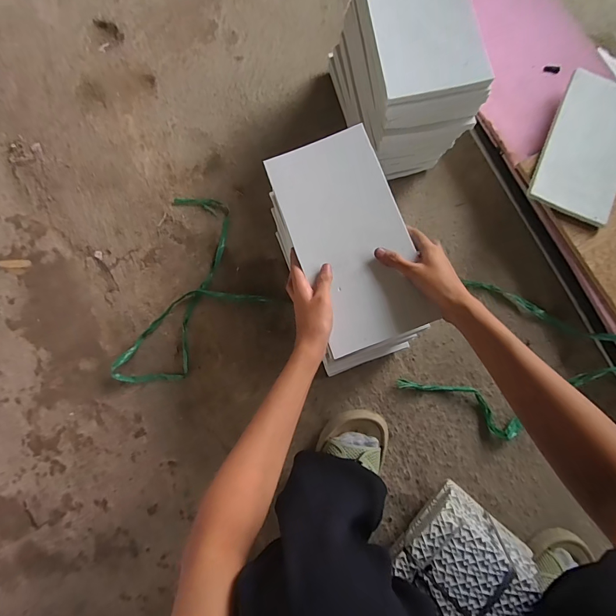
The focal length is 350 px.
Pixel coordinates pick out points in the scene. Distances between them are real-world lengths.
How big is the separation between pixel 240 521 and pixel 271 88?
0.763 metres

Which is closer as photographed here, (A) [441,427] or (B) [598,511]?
(B) [598,511]

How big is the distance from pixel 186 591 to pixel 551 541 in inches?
22.29

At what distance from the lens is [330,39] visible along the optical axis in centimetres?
75.0

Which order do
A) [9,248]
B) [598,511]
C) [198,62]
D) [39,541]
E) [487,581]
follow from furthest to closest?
[198,62] > [9,248] > [39,541] > [487,581] > [598,511]

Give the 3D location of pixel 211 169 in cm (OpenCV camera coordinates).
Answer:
(-18.8, -26.9, 68.9)

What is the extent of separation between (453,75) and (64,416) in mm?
778

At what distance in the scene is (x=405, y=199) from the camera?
2.217 ft

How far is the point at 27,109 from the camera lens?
2.342ft

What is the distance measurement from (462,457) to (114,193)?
787 mm

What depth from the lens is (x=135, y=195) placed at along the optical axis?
672mm

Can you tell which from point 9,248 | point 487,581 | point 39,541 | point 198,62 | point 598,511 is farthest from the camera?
point 198,62

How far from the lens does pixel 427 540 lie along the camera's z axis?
461 mm

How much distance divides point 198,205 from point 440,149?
44.2 cm

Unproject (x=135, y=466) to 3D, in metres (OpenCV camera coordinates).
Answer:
(-0.285, 0.262, 0.586)

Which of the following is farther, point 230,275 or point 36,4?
point 36,4

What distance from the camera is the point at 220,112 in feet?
2.351

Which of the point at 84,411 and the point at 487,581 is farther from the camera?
the point at 84,411

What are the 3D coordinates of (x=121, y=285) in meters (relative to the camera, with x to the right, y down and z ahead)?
(-0.338, -0.042, 0.642)

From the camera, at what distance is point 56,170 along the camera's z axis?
0.686m

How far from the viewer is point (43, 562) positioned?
1.781ft

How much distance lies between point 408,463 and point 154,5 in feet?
3.472

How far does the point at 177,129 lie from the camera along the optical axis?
0.706 metres
